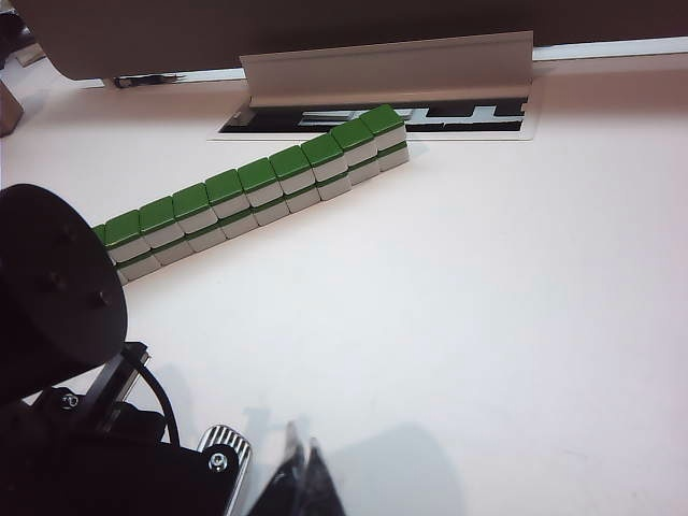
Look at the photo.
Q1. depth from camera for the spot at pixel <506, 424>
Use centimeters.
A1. 29.0 centimeters

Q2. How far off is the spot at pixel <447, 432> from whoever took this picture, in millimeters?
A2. 294 millimeters

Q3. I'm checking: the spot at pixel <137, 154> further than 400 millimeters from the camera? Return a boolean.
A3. true

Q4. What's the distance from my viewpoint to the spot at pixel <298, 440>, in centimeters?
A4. 31.4 centimeters

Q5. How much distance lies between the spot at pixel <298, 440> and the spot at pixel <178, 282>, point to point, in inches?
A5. 8.2 inches

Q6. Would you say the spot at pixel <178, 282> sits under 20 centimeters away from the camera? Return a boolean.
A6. false

